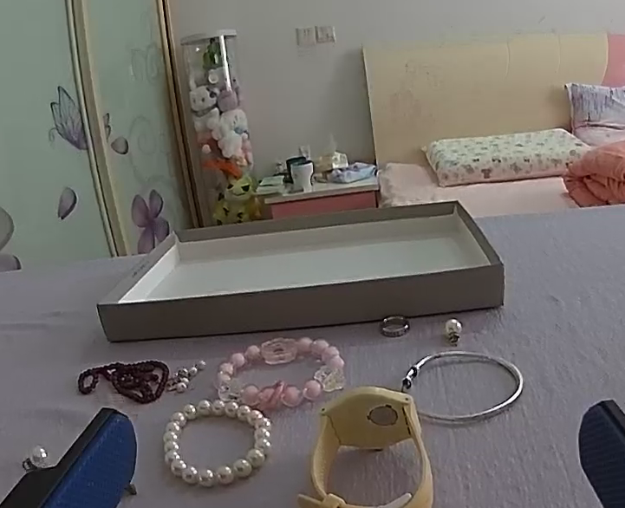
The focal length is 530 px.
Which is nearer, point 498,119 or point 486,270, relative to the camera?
point 486,270

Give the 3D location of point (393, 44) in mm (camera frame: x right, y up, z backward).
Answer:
(353, 949, -2275)

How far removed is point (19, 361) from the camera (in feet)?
1.369

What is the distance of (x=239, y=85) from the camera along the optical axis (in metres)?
2.415

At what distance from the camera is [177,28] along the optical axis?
234.3cm

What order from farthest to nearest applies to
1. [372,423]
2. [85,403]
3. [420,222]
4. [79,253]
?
[79,253]
[420,222]
[85,403]
[372,423]

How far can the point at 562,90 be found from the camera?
2.232 metres

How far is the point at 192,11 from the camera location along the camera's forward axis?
7.603 feet

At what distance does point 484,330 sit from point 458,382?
0.069 m

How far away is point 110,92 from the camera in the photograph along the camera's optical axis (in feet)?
5.786

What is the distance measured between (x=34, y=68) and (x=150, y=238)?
857mm

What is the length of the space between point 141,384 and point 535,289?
315 mm

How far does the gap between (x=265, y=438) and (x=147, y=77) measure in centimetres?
214.2

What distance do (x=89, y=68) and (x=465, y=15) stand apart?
166.5cm

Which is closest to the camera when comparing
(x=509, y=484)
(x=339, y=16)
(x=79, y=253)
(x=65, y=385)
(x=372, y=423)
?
(x=509, y=484)

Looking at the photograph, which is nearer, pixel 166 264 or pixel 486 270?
pixel 486 270

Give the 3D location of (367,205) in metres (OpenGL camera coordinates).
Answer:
(0.223, 0.202, -2.186)

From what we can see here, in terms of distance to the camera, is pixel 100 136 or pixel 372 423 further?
pixel 100 136

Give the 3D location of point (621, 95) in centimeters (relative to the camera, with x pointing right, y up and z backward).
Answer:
(141.5, 74.2, -210.3)

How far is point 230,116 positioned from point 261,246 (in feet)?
5.884

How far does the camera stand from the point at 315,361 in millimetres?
361

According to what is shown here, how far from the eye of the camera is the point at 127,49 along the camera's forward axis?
75.55 inches

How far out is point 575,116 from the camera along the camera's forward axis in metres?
2.182
